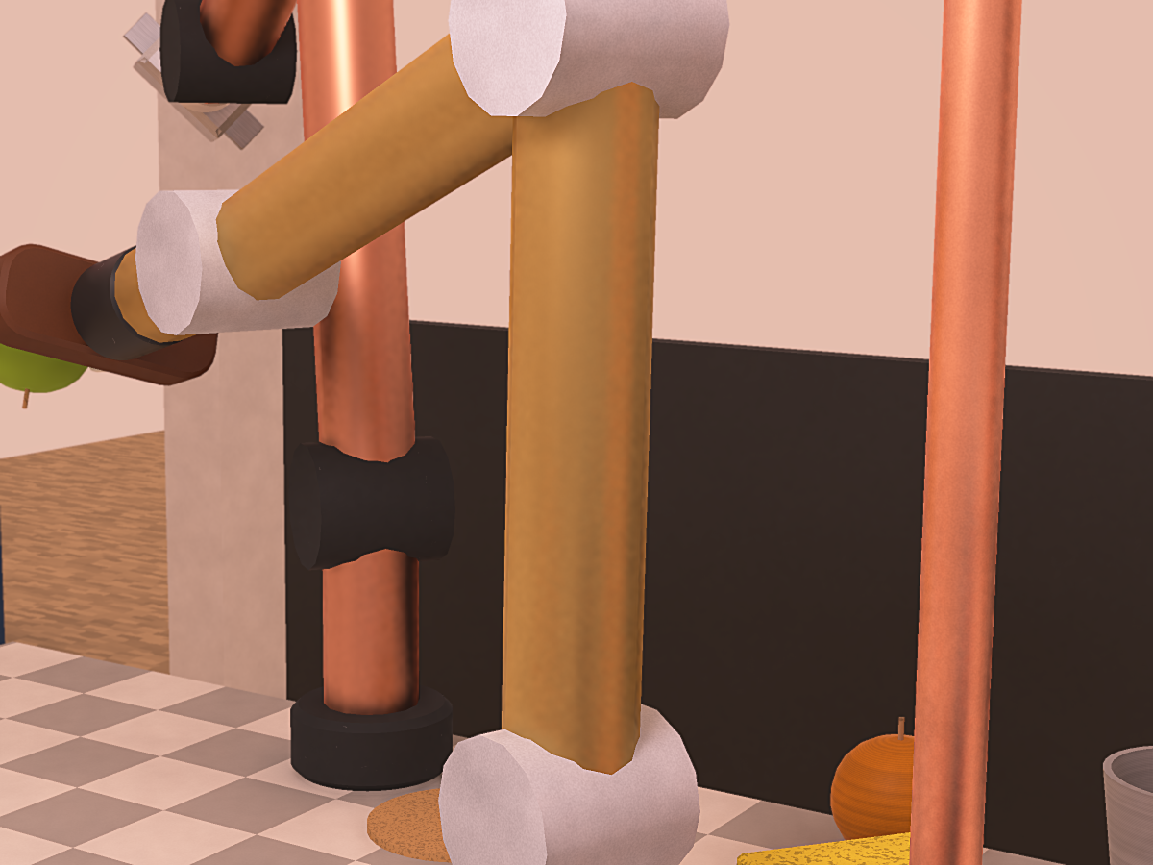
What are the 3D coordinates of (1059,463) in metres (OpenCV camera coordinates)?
(0.284, 0.018, 1.134)

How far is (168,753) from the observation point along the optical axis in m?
1.010

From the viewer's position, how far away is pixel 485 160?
0.678m

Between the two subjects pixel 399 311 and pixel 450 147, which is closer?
pixel 450 147

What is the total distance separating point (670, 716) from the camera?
1.299 m

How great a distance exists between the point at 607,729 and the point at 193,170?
278.9cm

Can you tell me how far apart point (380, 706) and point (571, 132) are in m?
0.434

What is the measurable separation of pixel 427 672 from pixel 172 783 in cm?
45.1

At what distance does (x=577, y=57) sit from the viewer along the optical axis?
1.936ft

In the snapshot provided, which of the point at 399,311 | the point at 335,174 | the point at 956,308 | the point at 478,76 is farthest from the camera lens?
the point at 399,311

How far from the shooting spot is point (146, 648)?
154.92 inches

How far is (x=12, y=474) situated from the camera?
231.15 inches

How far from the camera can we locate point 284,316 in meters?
0.841

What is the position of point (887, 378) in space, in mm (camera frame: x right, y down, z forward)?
(191, -33, 1185)

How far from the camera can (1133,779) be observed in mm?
755

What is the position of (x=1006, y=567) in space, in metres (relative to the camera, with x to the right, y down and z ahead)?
(0.259, 0.081, 1.159)

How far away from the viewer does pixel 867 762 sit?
0.855 m

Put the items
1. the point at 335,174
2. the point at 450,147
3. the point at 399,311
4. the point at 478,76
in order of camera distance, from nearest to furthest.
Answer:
the point at 478,76
the point at 450,147
the point at 335,174
the point at 399,311

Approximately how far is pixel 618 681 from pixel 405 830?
281mm

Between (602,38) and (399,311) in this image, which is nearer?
(602,38)

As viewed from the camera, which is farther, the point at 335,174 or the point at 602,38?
the point at 335,174

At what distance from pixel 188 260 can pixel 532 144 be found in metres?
0.245

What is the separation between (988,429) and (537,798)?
0.617ft
